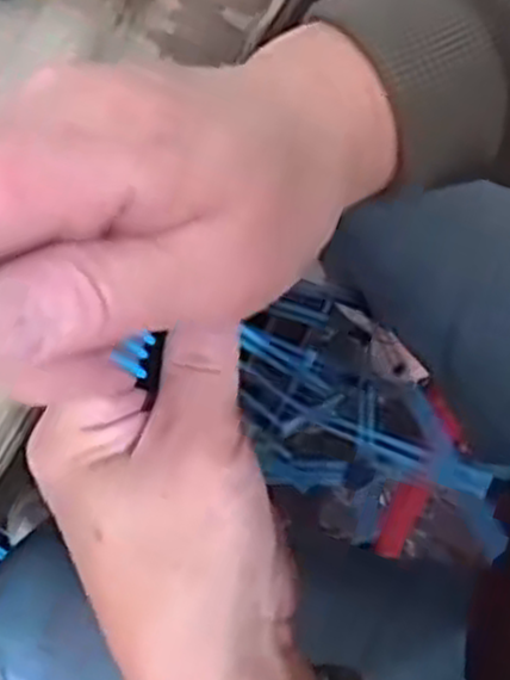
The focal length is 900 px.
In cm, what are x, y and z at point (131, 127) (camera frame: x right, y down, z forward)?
(-2.3, -3.9, 16.4)

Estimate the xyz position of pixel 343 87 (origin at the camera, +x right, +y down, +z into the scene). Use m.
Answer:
(0.021, -0.060, 0.209)

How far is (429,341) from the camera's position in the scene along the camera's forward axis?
0.475 meters

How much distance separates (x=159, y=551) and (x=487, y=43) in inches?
5.98

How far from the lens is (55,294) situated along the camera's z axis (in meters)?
0.167

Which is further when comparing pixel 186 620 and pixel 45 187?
pixel 186 620

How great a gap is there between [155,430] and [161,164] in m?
0.102

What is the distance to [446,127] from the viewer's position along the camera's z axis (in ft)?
0.749

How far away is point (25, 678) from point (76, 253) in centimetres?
31.6

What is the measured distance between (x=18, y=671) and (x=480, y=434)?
244 millimetres

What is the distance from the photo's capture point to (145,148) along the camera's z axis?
0.164 meters

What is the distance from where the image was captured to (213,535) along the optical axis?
23.8 centimetres

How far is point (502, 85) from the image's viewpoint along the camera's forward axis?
0.223m

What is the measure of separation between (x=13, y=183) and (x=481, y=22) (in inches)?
5.04

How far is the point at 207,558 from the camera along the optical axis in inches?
9.30

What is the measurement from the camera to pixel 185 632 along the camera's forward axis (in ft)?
0.783

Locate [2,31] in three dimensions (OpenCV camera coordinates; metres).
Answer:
(-0.091, -0.112, 0.324)

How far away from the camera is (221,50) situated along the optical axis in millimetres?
317
